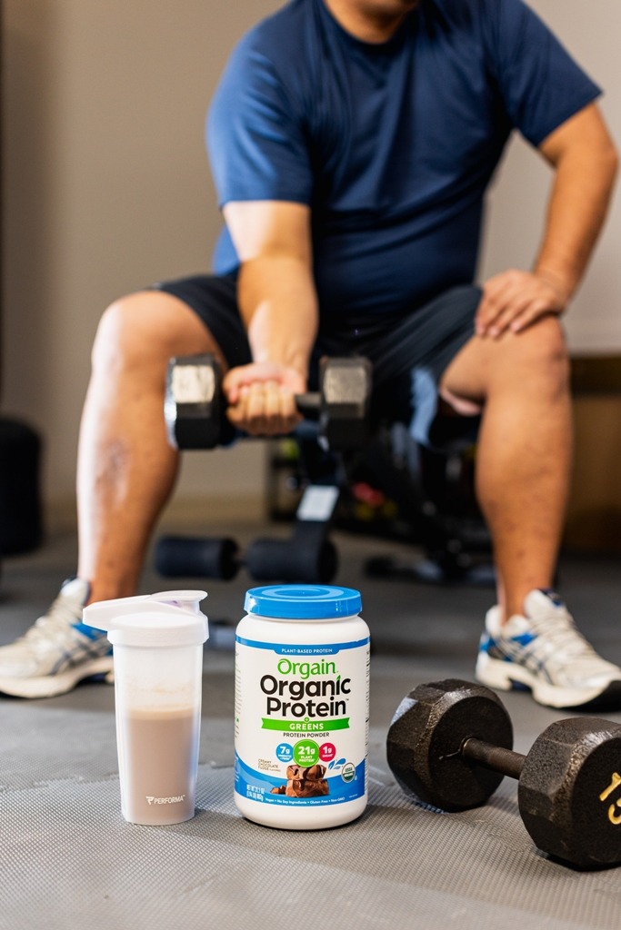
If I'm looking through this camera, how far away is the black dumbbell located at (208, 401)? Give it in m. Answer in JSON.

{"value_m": 1.850}

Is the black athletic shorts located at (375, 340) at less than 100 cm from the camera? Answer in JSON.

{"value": false}

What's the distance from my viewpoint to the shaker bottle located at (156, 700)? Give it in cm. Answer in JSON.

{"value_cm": 144.0}

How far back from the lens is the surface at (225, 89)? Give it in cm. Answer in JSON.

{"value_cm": 214.0}

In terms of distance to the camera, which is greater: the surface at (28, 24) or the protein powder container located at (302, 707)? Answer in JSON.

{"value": "surface at (28, 24)"}

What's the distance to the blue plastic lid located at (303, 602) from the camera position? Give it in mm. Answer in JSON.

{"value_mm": 1426}

